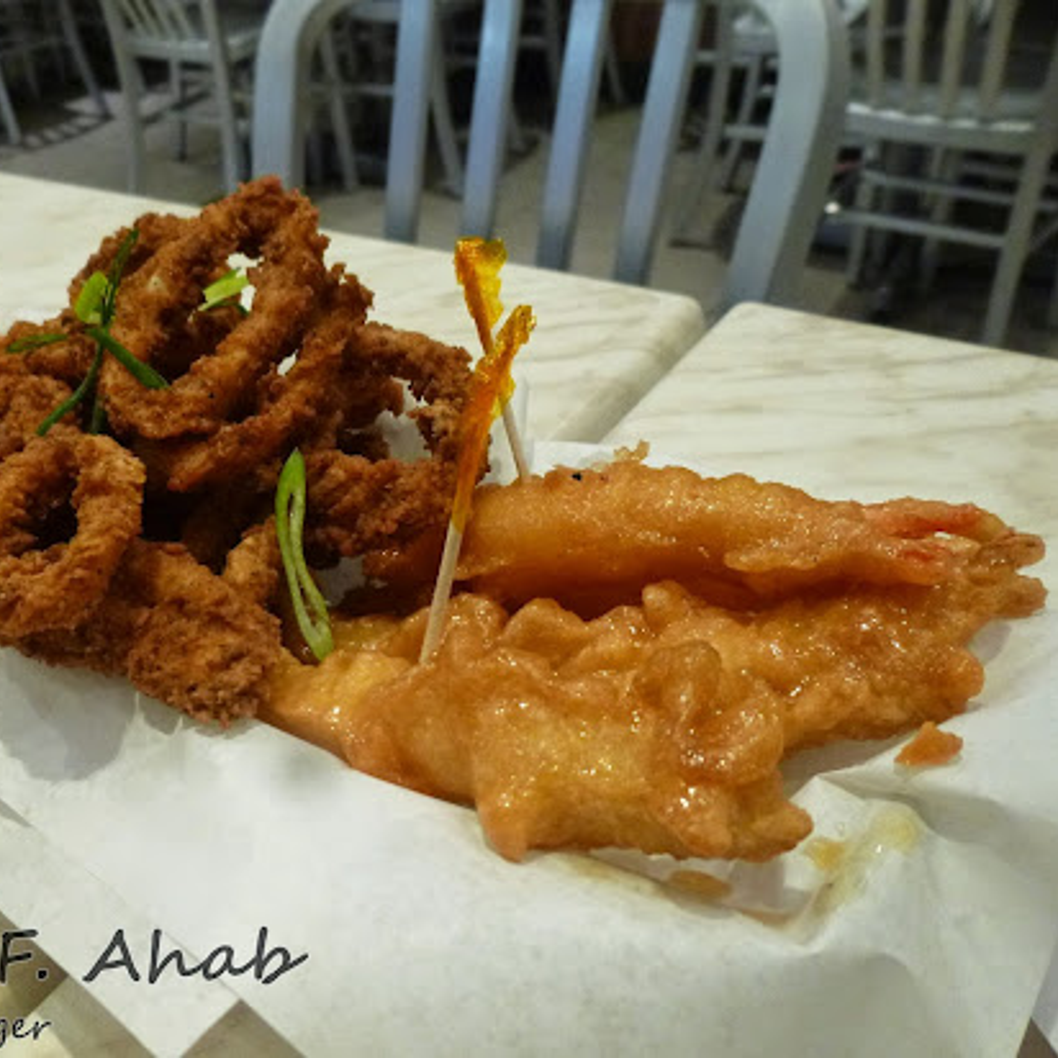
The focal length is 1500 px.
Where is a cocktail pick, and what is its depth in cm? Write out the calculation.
Pixel: (471, 455)
Opposite edges: (424, 661), (496, 265)
Size in the image = sqrt((496 - 424)^2 + (661 - 265)^2) = 402 px
Real size ≈ 6.2 cm
Depth = focal length * real size / size in the image = 1500 * 6.2 / 402 = 23.1 cm
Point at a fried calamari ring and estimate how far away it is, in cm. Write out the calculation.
Pixel: (178, 630)
Opposite edges: (16, 643), (278, 635)
Size in the image = sqrt((278 - 16)^2 + (643 - 635)^2) = 262 px
Real size ≈ 4.2 cm
Depth = focal length * real size / size in the image = 1500 * 4.2 / 262 = 24.0 cm
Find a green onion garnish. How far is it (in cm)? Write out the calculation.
Pixel: (296, 558)
Opposite edges: (291, 453), (317, 658)
Size in the image = sqrt((317 - 291)^2 + (658 - 453)^2) = 207 px
Real size ≈ 3.5 cm
Depth = focal length * real size / size in the image = 1500 * 3.5 / 207 = 25.4 cm
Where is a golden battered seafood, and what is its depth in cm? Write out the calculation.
Pixel: (694, 540)
Opposite edges: (376, 566), (1002, 530)
Size in the image = sqrt((1002 - 376)^2 + (566 - 530)^2) = 627 px
Real size ≈ 10.3 cm
Depth = focal length * real size / size in the image = 1500 * 10.3 / 627 = 24.6 cm
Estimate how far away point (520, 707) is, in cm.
21.8
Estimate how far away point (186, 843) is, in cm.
22.5
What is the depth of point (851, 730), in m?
0.224
